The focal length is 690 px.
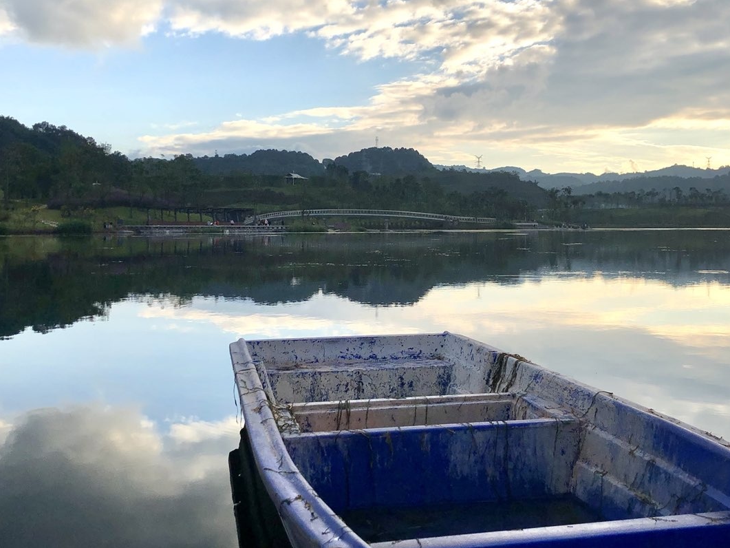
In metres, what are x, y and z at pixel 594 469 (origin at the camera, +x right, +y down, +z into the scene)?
(1.63, 1.38, 4.95)

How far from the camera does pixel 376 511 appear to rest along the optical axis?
500 cm

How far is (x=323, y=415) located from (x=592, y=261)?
31190 mm

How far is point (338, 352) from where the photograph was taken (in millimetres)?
8193

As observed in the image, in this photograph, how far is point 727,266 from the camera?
30.7m

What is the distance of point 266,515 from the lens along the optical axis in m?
5.64

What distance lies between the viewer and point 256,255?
37.0m

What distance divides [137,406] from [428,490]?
15.4 feet

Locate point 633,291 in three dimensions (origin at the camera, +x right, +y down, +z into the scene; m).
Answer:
(8.09, 0.52, 20.78)

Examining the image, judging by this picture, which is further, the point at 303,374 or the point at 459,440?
the point at 303,374

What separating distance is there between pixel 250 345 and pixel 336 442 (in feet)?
11.0

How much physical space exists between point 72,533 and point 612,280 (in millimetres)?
21888

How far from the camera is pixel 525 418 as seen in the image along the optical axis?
18.6 ft

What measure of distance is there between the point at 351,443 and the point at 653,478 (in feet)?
6.52

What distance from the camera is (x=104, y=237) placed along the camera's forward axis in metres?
60.1

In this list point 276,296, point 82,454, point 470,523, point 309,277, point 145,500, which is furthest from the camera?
point 309,277

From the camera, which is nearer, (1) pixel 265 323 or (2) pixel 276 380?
(2) pixel 276 380

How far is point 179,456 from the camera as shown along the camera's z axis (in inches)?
271

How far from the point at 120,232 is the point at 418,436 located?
6736 cm

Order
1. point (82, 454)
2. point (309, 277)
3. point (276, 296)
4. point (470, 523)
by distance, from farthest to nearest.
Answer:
point (309, 277)
point (276, 296)
point (82, 454)
point (470, 523)

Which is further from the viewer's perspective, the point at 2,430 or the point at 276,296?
the point at 276,296

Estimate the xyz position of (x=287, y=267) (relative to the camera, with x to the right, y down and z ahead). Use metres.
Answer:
(-3.23, -0.29, 28.80)

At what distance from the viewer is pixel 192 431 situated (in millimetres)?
7625
